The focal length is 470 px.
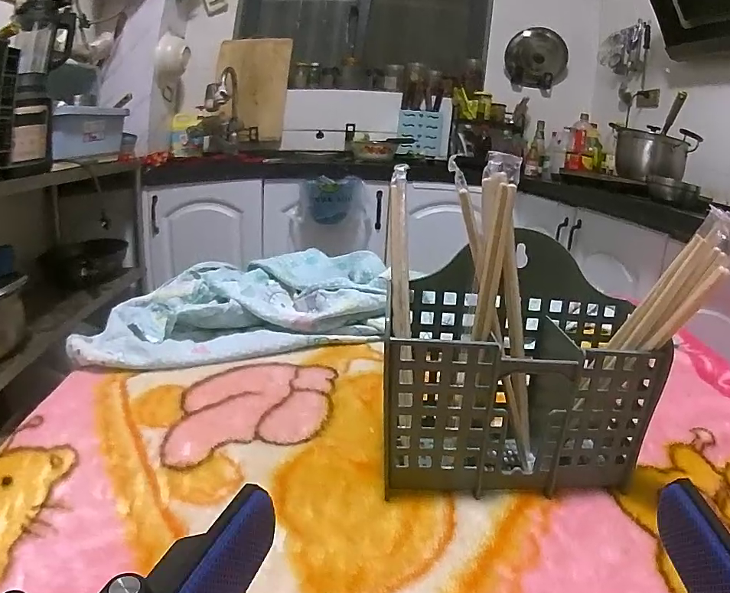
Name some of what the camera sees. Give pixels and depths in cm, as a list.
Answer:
- caddy (522, 397): 26.2 cm

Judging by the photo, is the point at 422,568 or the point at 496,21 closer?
the point at 422,568

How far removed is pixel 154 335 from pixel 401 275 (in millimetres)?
330

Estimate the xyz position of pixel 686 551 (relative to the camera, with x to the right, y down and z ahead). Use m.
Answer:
(0.068, 0.054, 0.073)

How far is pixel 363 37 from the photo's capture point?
1.944 meters

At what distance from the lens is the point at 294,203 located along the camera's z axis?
149.1 cm

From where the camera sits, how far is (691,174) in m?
1.282

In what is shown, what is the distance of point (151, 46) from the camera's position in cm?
153.4

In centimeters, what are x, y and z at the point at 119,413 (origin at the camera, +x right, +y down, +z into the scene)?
(-21.9, 9.1, 36.4)

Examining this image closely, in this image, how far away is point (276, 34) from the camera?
1.957m

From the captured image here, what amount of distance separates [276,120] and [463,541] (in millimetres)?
1948

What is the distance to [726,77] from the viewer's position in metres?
1.067

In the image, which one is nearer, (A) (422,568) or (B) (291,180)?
(A) (422,568)

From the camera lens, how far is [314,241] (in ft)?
5.017

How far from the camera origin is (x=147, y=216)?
1.456 m

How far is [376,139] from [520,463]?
1.852 meters

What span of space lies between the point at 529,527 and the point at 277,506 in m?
0.156

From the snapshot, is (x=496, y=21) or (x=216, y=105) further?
(x=496, y=21)
